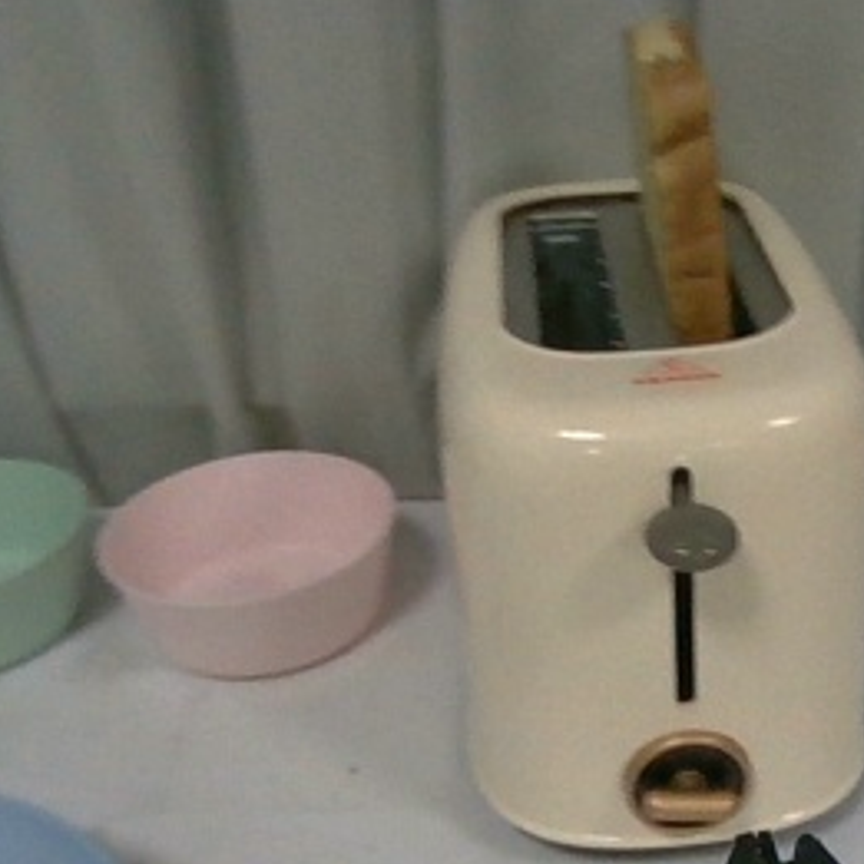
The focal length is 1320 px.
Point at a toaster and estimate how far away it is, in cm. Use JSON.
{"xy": [663, 501], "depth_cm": 35.4}
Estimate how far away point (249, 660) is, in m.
0.516
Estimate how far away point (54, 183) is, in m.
0.539
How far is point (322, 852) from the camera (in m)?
0.441
